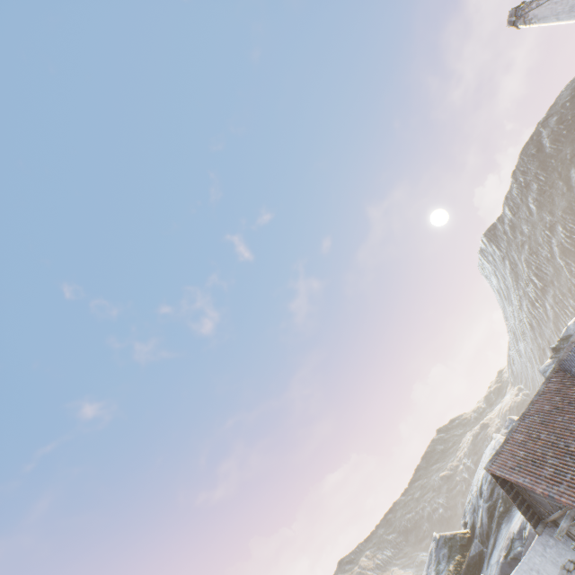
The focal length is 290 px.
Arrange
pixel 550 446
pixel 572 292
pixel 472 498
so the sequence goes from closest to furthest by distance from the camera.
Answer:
pixel 550 446 → pixel 472 498 → pixel 572 292

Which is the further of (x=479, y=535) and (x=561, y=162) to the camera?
(x=561, y=162)

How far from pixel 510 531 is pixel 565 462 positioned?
14.9 meters

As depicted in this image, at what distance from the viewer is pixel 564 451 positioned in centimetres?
1309

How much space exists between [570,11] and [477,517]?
124 feet

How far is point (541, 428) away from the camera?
1475 centimetres

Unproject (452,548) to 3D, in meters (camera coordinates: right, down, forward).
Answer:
(15.69, 24.84, 27.36)

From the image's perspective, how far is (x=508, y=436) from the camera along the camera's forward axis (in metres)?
15.6

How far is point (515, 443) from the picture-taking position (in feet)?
49.4

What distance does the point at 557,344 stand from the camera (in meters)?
30.0

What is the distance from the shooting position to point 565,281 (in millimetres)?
78688

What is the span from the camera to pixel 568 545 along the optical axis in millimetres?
14477

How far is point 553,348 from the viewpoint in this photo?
29984 mm

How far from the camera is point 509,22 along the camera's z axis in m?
10.8

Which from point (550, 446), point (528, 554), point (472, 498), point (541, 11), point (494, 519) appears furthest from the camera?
point (472, 498)

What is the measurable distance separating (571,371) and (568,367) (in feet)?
0.92

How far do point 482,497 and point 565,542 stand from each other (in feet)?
50.6

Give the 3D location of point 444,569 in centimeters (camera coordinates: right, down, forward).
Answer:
(1401, 2517, 2569)

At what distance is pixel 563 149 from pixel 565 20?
10052 centimetres

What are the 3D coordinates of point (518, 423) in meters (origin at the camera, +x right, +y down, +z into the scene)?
(12.72, 7.49, 15.81)

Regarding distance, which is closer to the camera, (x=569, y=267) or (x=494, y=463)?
(x=494, y=463)

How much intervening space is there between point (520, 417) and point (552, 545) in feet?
20.1

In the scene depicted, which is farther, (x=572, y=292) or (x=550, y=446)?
(x=572, y=292)
